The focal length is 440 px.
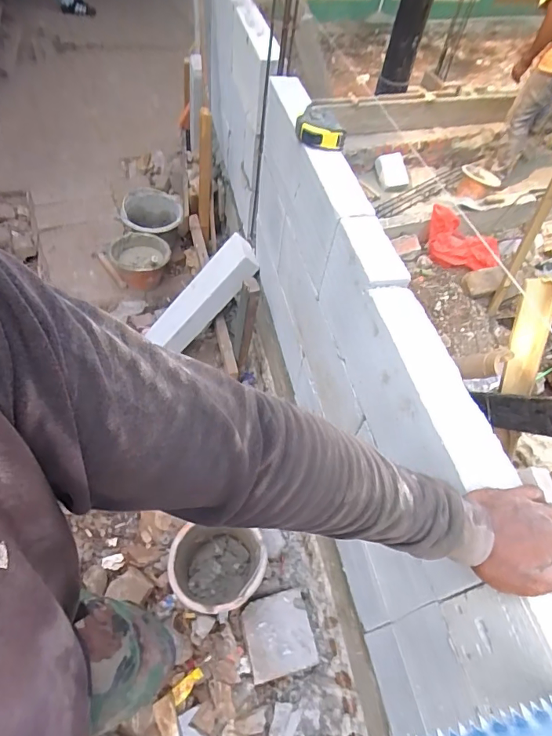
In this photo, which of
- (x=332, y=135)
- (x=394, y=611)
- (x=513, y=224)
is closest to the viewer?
(x=394, y=611)

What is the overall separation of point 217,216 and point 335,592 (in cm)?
180.1

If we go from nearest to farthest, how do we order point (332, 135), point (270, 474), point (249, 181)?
1. point (270, 474)
2. point (332, 135)
3. point (249, 181)

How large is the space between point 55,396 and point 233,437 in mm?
121

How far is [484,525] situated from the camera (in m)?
0.437

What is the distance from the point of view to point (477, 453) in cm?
56.1

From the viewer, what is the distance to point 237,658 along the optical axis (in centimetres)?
119.0

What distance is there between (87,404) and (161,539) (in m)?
1.298

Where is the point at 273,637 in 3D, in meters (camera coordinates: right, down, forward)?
(-0.007, 0.725, 1.183)

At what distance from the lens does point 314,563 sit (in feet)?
4.050

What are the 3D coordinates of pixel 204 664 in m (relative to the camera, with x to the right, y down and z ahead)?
(-0.193, 0.795, 1.181)

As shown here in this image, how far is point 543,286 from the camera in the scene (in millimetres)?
739

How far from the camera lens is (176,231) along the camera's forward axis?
7.244 ft

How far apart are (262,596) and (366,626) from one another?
0.454 meters

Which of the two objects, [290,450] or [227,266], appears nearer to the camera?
[290,450]

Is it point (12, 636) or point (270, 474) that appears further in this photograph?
point (270, 474)

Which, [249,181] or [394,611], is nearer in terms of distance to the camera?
[394,611]

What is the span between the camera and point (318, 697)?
45.11 inches

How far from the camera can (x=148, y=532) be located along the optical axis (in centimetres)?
139.6

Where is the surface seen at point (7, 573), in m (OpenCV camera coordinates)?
(-0.129, 0.098, 0.210)

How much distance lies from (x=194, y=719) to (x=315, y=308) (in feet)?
3.497

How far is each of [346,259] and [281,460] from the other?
0.557 metres

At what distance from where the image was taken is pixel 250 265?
1.577m
